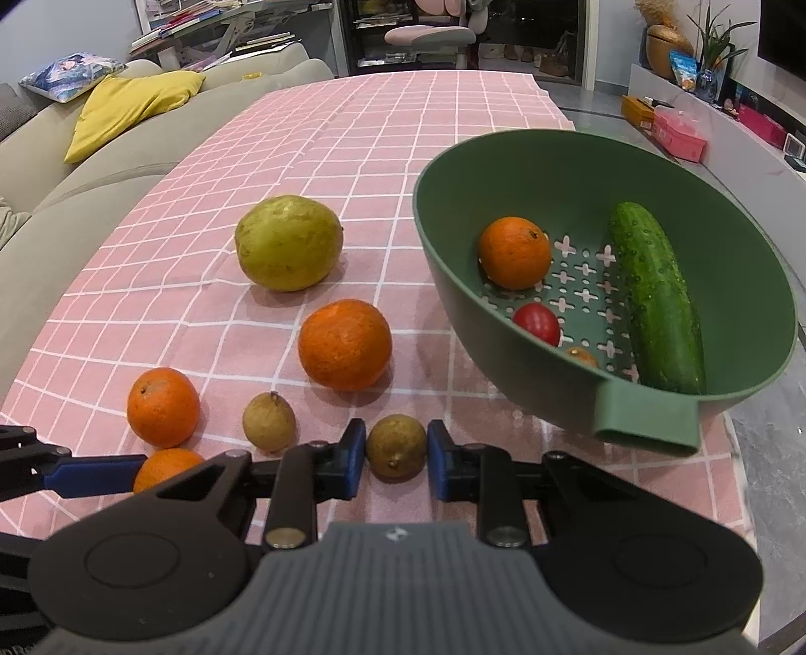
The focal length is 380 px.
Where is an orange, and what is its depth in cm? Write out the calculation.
Position in the image: (345, 339)
Edges: (297, 345), (391, 345)
Size in the image = 391 - 297 = 94 px
Actual size ≈ 4.4 cm
Depth = focal length × actual size / size in the image = 380 × 4.4 / 94 = 17.8 cm
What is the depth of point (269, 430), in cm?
15.8
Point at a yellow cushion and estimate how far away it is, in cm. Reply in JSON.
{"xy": [119, 103], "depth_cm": 75.8}
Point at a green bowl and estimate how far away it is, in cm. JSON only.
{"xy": [560, 180], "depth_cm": 21.7}
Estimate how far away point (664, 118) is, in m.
1.223
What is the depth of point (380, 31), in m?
1.833
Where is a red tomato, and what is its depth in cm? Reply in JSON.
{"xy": [533, 317], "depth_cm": 17.9}
